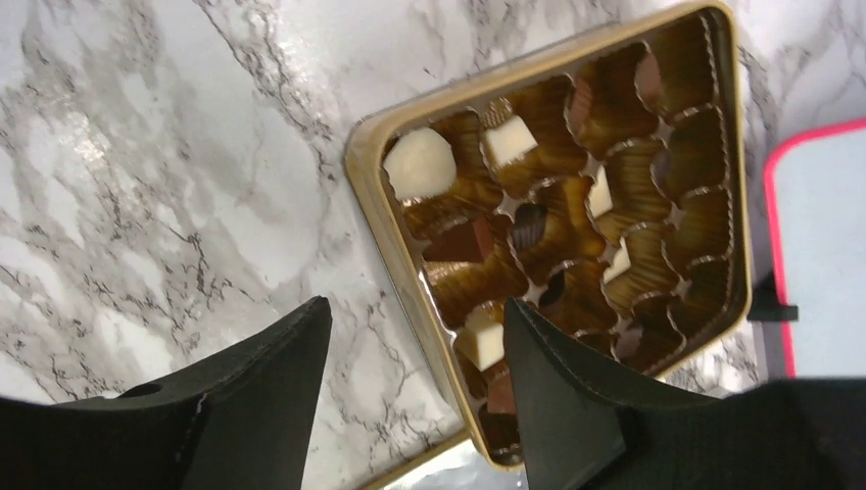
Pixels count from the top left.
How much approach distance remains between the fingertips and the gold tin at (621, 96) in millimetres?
108 millimeters
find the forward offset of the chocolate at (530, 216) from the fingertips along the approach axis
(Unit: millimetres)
69 millimeters
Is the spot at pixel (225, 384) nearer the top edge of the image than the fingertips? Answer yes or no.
no
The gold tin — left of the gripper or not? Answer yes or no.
no
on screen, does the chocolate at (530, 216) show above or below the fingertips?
above
